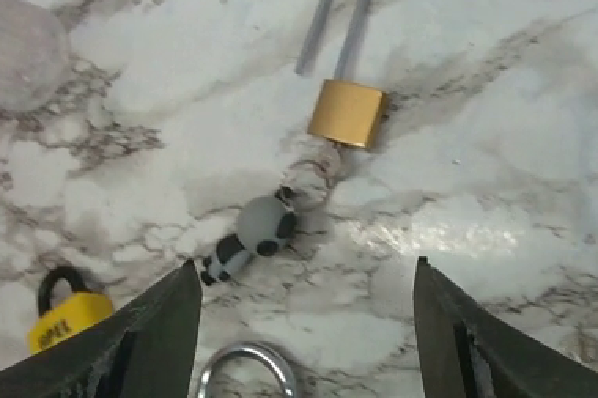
### Suppose the yellow padlock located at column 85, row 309 and a cup placed at the exact middle of the image trade positions. Which way does the yellow padlock travel, left or right?
right

### As the camera sees it, on which side, left or right, is the panda charm free to be touched without a sideways swipe also catching the yellow padlock?
right

